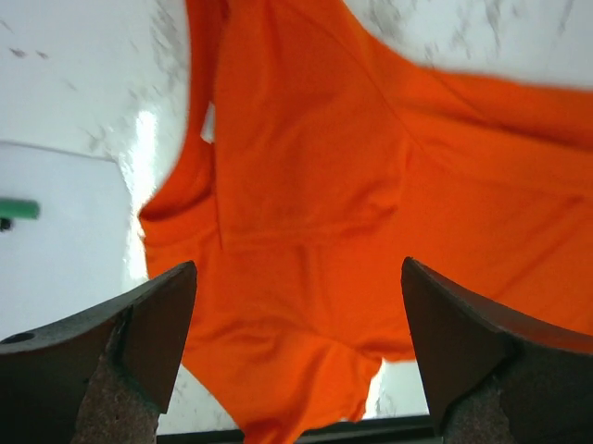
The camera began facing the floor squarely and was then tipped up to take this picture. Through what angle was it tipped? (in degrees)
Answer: 23
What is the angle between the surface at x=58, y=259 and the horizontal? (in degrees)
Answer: 1
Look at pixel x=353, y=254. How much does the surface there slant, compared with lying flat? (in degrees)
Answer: 6
